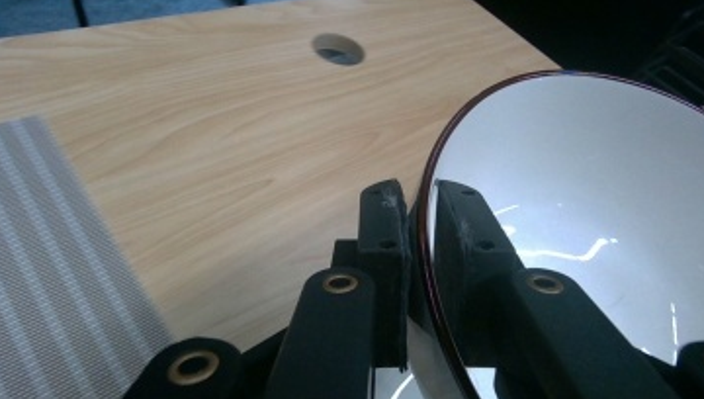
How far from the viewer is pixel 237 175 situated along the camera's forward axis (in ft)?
0.912

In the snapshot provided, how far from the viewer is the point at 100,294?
214mm

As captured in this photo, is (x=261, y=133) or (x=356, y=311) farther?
(x=261, y=133)

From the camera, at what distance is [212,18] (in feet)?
1.238

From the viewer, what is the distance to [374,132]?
0.335 m

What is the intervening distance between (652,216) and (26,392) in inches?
10.51

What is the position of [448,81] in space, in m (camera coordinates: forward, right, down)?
(0.406, 0.094, -0.114)

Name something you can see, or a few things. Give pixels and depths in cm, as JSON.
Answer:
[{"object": "bowl", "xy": [630, 233], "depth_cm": 16.6}]

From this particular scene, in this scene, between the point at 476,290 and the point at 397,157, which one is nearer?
the point at 476,290

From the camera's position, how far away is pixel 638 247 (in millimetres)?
165

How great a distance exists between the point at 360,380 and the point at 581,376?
0.027 m

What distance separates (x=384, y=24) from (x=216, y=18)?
168mm

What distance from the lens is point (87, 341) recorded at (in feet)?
0.654

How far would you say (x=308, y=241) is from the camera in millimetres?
260

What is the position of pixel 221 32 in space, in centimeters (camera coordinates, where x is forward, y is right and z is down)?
(36.9, -11.0, -14.2)

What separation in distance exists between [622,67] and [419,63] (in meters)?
0.983

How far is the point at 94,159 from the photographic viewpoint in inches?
10.28

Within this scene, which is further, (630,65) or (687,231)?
(630,65)
